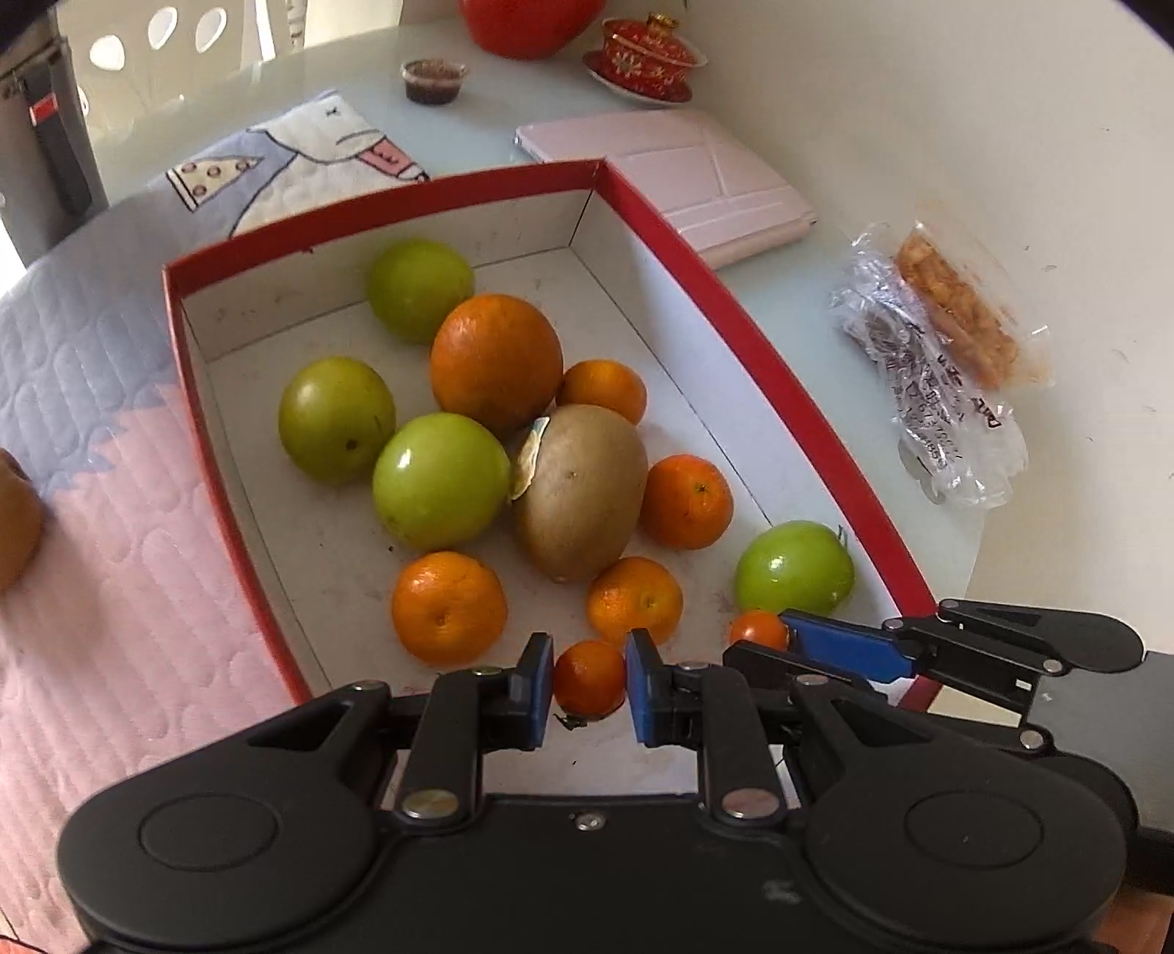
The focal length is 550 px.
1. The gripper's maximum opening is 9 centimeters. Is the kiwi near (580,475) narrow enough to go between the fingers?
Yes.
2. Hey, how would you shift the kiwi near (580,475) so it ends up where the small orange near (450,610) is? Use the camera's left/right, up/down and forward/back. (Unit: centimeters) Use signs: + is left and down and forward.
4.3, 4.5, -1.8
